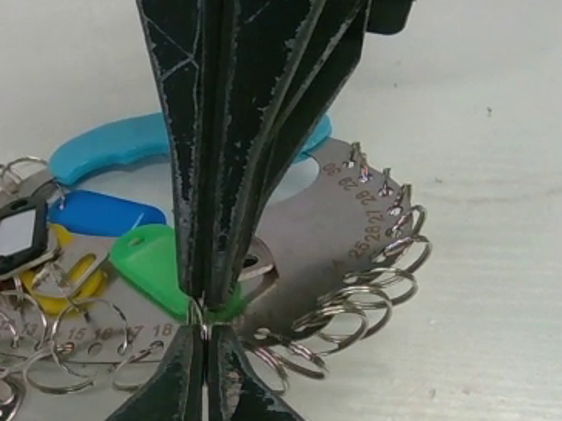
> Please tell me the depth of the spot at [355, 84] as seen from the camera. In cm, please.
26.2 centimeters
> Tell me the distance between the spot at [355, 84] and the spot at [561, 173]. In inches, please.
3.4 inches
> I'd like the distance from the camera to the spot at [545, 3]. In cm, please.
28.1 centimeters
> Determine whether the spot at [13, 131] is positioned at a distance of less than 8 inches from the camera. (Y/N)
N
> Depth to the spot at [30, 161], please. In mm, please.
250 millimeters
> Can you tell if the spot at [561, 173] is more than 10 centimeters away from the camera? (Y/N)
Y
